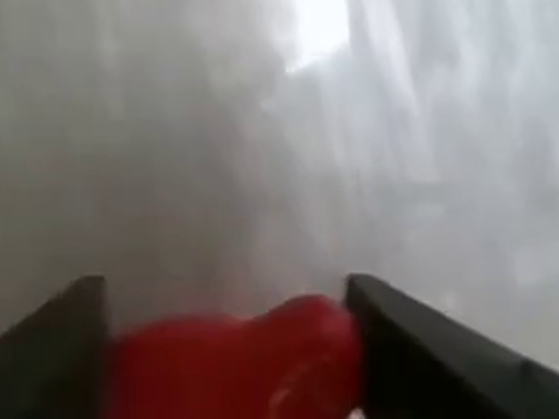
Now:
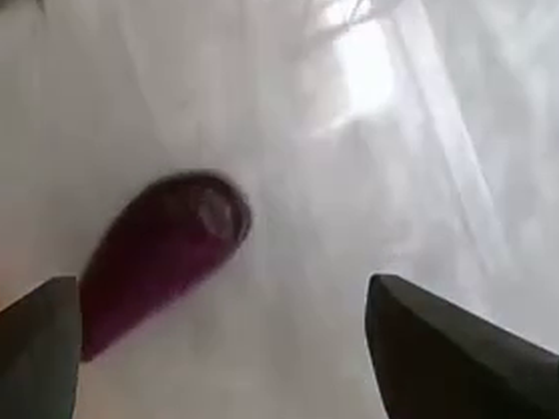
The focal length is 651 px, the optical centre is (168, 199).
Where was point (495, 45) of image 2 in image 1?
[206, 80]
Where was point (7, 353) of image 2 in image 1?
on the gripper
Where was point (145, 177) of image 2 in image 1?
out of view
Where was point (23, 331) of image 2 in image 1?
on the gripper
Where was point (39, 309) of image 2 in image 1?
on the gripper
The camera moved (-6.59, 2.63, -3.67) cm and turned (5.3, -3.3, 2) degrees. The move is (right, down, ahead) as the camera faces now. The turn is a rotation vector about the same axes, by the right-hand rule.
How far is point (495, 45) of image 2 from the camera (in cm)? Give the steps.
In image 1: (206, 80)
Lens distortion: small
With the camera's turn undone = (206, 80) rotated by (-5.3, 3.3, -2) degrees = (240, 139)
Parallax in x = 240 - 495 = -255 px
Pixels from centre = 240 - 168 = 72 px
Depth = (focal length * move right - pixels from centre * move ahead) / parallax = (651 * (-6.59) - 72 * (-3.67)) / (-255) = (-4290.09 - (-264.24)) / (-255) = -4025.85 / (-255) = 15.8 cm
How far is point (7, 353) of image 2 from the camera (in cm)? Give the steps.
In image 1: it moves with the camera, so can't triangulate
Depth ≈ 7.6 cm
